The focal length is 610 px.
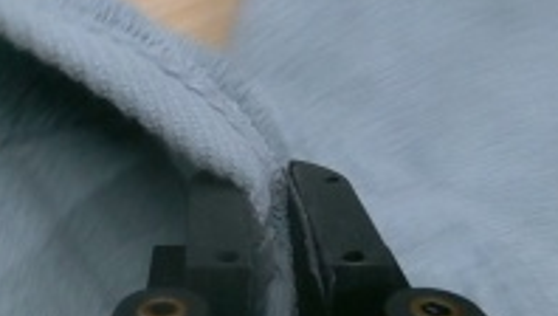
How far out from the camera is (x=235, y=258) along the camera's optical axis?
0.08 metres

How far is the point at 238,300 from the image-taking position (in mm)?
76

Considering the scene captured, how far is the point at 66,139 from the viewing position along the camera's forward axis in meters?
0.12

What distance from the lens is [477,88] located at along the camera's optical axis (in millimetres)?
207

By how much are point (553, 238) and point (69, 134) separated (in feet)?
0.46

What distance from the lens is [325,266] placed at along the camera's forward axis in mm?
79

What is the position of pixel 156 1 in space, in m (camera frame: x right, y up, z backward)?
(-0.037, 0.047, -0.183)

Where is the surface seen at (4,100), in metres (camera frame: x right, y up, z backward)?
(-0.053, 0.011, -0.113)

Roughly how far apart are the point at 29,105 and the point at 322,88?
8.7 centimetres

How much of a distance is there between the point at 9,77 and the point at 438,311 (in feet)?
0.29

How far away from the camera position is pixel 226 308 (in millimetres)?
76

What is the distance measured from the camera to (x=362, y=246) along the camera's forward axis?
8.1 cm

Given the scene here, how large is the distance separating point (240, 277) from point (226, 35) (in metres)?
0.12

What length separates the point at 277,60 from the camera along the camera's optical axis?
0.579 ft

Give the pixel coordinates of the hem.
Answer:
(173,83)
